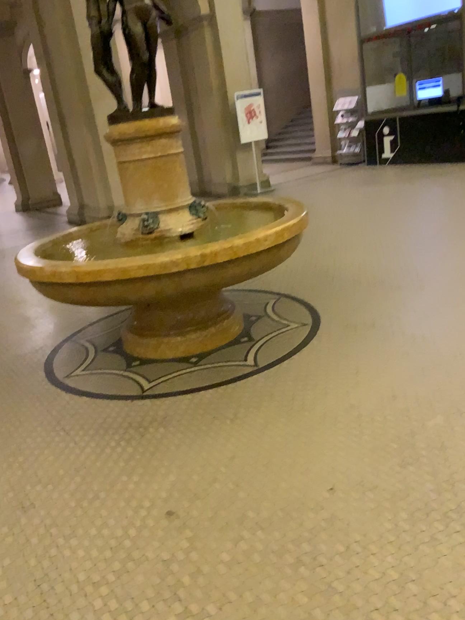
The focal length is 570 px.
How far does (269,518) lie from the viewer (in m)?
2.14

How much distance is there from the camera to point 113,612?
183cm

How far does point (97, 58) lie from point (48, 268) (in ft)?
4.52

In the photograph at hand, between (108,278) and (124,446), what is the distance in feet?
2.86

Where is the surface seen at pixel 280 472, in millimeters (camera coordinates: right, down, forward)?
(200, 677, 2396)

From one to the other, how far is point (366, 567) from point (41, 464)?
1592 mm

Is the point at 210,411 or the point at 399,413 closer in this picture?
the point at 399,413

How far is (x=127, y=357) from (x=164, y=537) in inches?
71.3

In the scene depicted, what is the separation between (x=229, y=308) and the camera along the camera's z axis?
427cm

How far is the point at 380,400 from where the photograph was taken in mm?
2837

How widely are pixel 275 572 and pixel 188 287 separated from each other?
1644 mm

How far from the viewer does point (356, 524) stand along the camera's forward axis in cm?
205

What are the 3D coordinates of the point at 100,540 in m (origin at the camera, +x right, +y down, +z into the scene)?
(-0.50, 0.86, 2.16)

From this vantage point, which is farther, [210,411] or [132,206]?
[132,206]

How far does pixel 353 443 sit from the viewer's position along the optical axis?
99.3 inches

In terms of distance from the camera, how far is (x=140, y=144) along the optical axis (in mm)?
3538

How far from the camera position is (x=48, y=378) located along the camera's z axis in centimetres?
365

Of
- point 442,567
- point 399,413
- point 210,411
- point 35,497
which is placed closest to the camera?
point 442,567

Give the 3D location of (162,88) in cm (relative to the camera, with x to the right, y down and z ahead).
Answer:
(-44, -140, 356)

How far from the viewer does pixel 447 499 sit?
210cm

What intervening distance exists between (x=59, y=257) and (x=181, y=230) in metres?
0.78

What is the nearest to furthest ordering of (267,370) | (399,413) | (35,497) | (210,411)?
(35,497), (399,413), (210,411), (267,370)

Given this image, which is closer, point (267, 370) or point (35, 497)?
point (35, 497)
